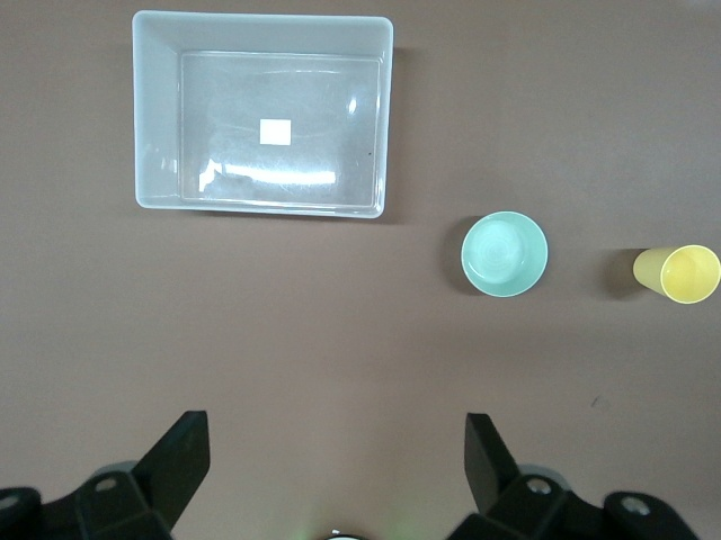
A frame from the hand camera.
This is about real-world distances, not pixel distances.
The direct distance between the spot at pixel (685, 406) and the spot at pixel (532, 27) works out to 61.4 cm.
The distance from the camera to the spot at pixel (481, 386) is 67.7 cm.
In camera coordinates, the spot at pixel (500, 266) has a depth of 64.9 cm.
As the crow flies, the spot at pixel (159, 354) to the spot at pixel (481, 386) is 50.9 cm.
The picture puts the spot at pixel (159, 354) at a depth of 68.8 cm.
